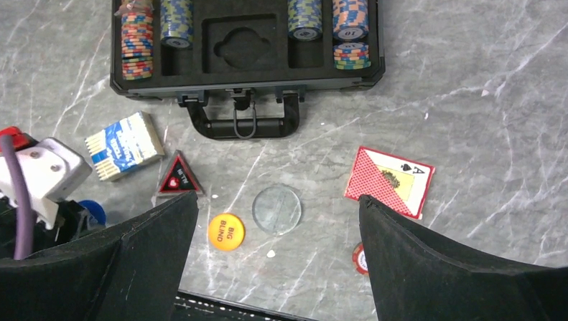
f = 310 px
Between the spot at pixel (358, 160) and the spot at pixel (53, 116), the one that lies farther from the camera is the spot at pixel (53, 116).
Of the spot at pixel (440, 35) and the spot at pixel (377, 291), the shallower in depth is the spot at pixel (377, 291).
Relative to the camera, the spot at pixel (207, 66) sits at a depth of 38 centimeters.
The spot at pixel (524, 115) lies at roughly 37 centimeters from the camera.
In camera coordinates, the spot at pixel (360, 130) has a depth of 40 centimeters.
